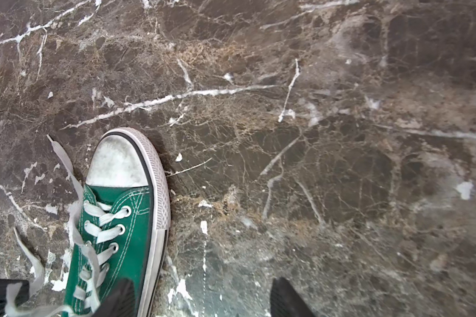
Operator: Zoomed in at the bottom of this image and scrolling up, which of the sneaker or the scuffed white toe cap located at (115,169) comes into view first?
Robot: The sneaker
Operator: To close the horizontal gap between the sneaker and the gripper by moving only the sneaker, should it be shifted left or right?
Robot: Right
Operator: If a tag for the gripper must sit beside it facing the scuffed white toe cap located at (115,169), should it go on the gripper's right or left side?
Robot: Left
Operator: After a horizontal flip of this photo, the gripper would be on which side of the sneaker: left or right?
Robot: Left
